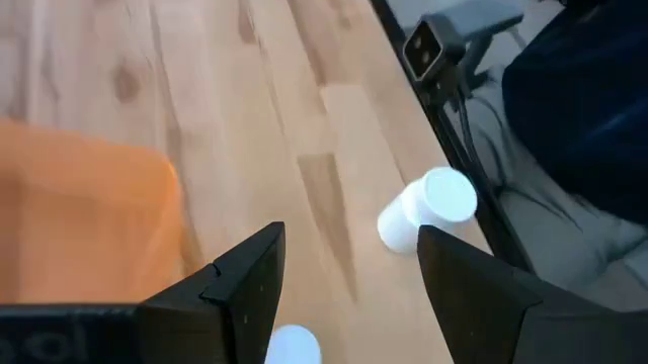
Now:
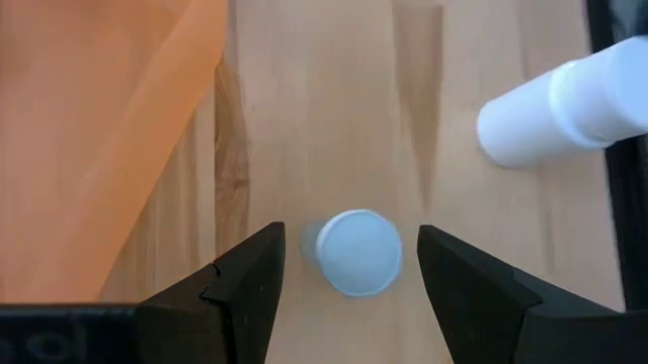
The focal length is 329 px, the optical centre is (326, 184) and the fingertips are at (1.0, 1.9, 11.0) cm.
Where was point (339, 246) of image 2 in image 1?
[277, 354]
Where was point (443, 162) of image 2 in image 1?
[360, 262]
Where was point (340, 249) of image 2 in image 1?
[279, 356]
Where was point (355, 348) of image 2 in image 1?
out of view
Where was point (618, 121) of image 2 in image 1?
[439, 220]
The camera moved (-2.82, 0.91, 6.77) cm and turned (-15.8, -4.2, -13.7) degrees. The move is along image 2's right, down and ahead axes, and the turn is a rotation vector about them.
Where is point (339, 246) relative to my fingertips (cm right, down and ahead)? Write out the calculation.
Match in image 1: (277, 354)
Lens distortion: small
Without the rotation = (277, 354) rotated by (15.8, 4.2, 13.7) degrees = (280, 239)
Disparity in x = 280 - 339 = -59 px
Pixels from centre = 280 - 326 = -46 px
Depth = (focal length · move right - pixels from centre · move ahead) / disparity = (329 · (-2.82) - (-46) · 6.77) / (-59) = (-927.78 - (-311.42)) / (-59) = -616.36 / (-59) = 10.4 cm
Right of the camera = (x - centre x) · depth / focal length = (339 - 326) · 10.4 / 329 = 0.4 cm
Down from the camera = (y - centre y) · depth / focal length = (246 - 184) · 10.4 / 329 = 2.0 cm
From the fingertips = (right, down, depth) - fingertips = (0.4, 2.0, 10.4) - (1.0, 1.9, 11.0) = (-0.6, 0.1, -0.6) cm
If I closed now, would that point be between the fingertips? yes
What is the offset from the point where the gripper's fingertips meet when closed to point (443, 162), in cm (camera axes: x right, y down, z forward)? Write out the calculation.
Match in image 1: (360, 262)
Lens distortion: small
Without the rotation = (360, 262) rotated by (15.8, 4.2, 13.7) degrees = (375, 179)
Disparity in x = 375 - 443 = -68 px
Pixels from centre = 375 - 326 = 49 px
Depth = (focal length · move right - pixels from centre · move ahead) / disparity = (329 · (-2.82) - 49 · 6.77) / (-68) = (-927.78 - 331.73) / (-68) = -1259.51 / (-68) = 18.5 cm
Right of the camera = (x - centre x) · depth / focal length = (443 - 326) · 18.5 / 329 = 6.6 cm
Down from the camera = (y - centre y) · depth / focal length = (162 - 184) · 18.5 / 329 = -1.2 cm
From the fingertips = (right, down, depth) - fingertips = (6.6, -1.2, 18.5) - (1.0, 1.9, 11.0) = (5.6, -3.1, 7.5) cm
If I closed now, would that point be between the fingertips? no
